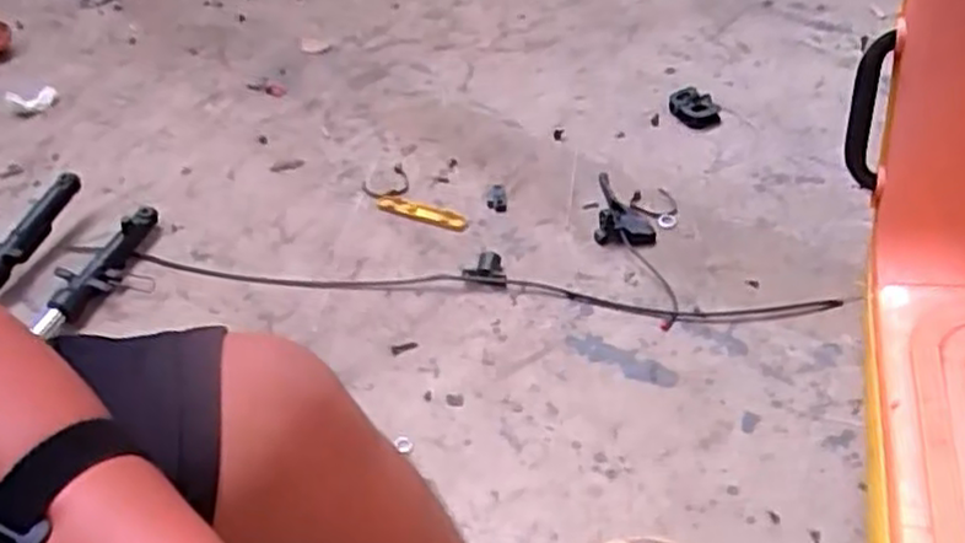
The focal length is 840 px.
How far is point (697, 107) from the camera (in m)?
1.362
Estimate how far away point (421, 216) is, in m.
1.266
